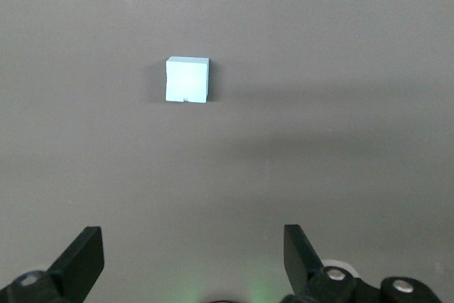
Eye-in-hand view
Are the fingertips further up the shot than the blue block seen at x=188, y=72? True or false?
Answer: False.
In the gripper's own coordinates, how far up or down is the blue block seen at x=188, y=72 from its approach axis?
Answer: 11.7 centimetres up.
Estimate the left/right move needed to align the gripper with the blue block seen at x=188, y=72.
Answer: 2.9 centimetres to the left.
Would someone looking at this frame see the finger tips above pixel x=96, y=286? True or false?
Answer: True.
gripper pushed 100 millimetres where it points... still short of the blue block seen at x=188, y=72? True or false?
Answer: True.
